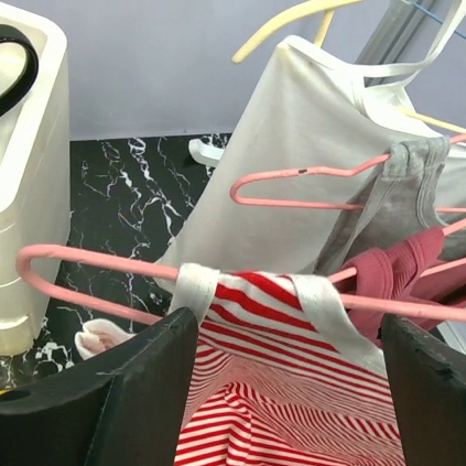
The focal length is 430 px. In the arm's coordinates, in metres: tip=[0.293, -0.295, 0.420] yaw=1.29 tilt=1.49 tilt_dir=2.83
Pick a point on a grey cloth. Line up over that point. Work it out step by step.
Grey cloth: at (397, 197)
Where the gripper would land: (291, 324)
Error right in the image: about 0.095 m
Error up in the image: about 0.138 m
Image right, in the arm's axes = (cos(yaw), sin(yaw)) = (cos(1.29), sin(1.29)) = (0.277, 0.961)
Image up, in the arm's axes = (-sin(yaw), cos(yaw)) = (-0.961, 0.277)
Move = error right * image right + error up * image up = 0.095 * (0.277, 0.961) + 0.138 * (-0.961, 0.277) = (-0.106, 0.130) m
Goal = tip + move = (0.293, -0.295) + (-0.106, 0.130) = (0.187, -0.165) m
Length of the move = sqrt((-0.106)^2 + 0.130^2) = 0.168 m
Lined up before moving (within 0.02 m)? 0.168 >= 0.02, so no
